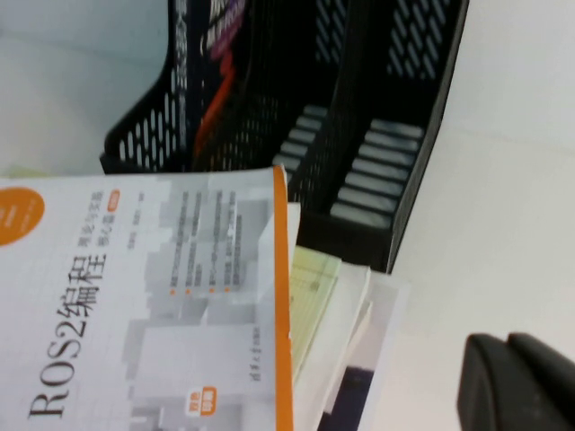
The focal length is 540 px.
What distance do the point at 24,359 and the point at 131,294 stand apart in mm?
62

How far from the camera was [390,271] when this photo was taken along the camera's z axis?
0.462m

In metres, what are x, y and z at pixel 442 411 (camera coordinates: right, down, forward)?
(0.114, 0.134, 0.399)

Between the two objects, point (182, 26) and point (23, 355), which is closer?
point (23, 355)

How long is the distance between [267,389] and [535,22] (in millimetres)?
435

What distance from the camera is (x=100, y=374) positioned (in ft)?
0.911

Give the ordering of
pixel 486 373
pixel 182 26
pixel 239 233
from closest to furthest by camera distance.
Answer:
pixel 486 373
pixel 239 233
pixel 182 26

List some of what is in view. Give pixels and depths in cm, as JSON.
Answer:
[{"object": "stand", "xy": [359, 117], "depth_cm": 58.6}]

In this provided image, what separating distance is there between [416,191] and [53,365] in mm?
358

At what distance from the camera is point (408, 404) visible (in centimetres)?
40.3

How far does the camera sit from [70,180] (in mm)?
372

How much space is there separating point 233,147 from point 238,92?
0.052 m

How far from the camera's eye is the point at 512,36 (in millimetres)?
526

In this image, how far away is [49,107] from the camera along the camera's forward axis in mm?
612

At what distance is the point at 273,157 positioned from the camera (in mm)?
585

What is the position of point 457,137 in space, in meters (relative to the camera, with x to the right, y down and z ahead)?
(0.187, -0.098, 0.596)

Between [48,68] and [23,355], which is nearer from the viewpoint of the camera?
[23,355]

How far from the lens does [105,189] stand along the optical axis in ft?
1.196
